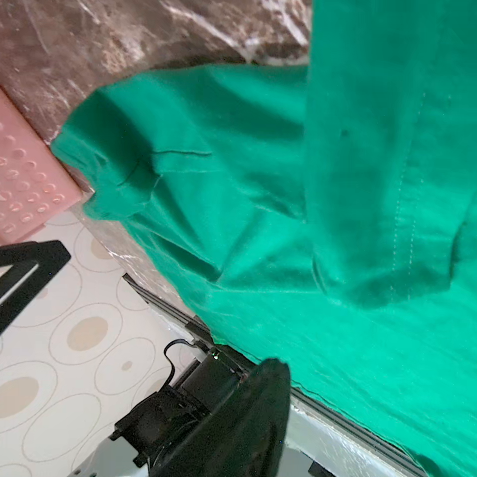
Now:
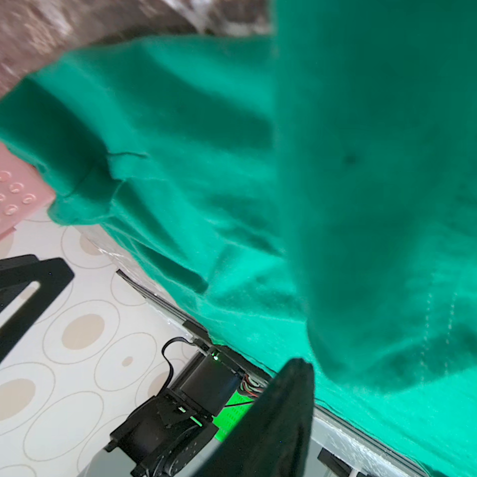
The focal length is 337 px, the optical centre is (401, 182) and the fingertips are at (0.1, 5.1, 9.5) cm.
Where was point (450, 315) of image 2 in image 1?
[410, 252]
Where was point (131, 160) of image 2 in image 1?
[173, 157]
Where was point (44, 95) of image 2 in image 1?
[109, 104]
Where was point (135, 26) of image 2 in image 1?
[198, 56]
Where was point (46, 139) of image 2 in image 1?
[107, 138]
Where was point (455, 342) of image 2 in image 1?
[415, 274]
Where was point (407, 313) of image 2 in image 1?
[380, 247]
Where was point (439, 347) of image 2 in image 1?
[403, 277]
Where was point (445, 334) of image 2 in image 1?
[407, 267]
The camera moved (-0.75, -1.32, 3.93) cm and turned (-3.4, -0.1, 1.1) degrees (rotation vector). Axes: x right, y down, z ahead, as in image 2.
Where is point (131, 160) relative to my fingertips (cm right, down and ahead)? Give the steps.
Match in image 1: (173, 157)
Lens distortion: small
With the camera's turn undone = (173, 157) rotated by (3.4, 0.1, -1.1) degrees = (172, 141)
Shift in x = 172 − 131 = 41 px
Pixels from centre = 172 − 401 = -229 px
Depth = (focal length × move right − pixels from centre × move ahead) / shift = (337 × (-0.75) − (-229) × 3.93) / 41 = (-252.75 − (-899.97)) / 41 = 647.22 / 41 = 15.8 cm
Right of the camera = (x − centre x) × depth / focal length = (131 − 401) × 15.8 / 337 = -12.7 cm
Down from the camera = (y − centre y) × depth / focal length = (160 − 182) × 15.8 / 337 = -1.0 cm
Offset = (right, down, depth) − fingertips = (-12.7, -1.0, 15.8) − (0.1, 5.1, 9.5) = (-12.8, -6.1, 6.3) cm
Is that point where the fingertips would close? no
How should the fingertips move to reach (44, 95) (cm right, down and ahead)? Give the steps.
Match in image 1: (109, 104)
Lens distortion: small
With the camera's turn undone = (109, 104) rotated by (3.4, 0.1, -1.1) degrees = (104, 88)
Shift in x = 104 − 44 = 60 px
Pixels from centre = 104 − 401 = -297 px
Depth = (focal length × move right − pixels from centre × move ahead) / shift = (337 × (-0.75) − (-297) × 3.93) / 60 = (-252.75 − (-1167.21)) / 60 = 914.46 / 60 = 15.2 cm
Right of the camera ≈ -16.2 cm
Down from the camera ≈ -3.7 cm
Offset = (right, down, depth) − fingertips = (-16.2, -3.7, 15.2) − (0.1, 5.1, 9.5) = (-16.3, -8.8, 5.7) cm
Is that point where the fingertips would close? no
